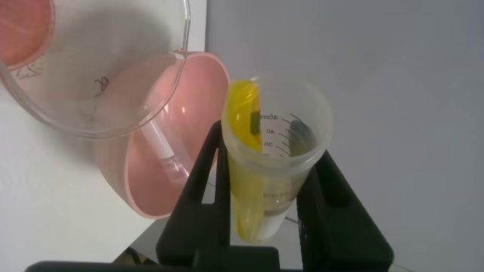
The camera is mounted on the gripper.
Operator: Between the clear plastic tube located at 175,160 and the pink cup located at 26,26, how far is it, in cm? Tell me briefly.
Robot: Straight line: 15.1 centimetres.
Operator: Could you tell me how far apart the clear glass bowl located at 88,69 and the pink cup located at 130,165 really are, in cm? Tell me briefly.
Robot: Somewhere around 9.4 centimetres.
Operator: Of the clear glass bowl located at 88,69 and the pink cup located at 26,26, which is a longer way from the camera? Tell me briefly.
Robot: It's the clear glass bowl.
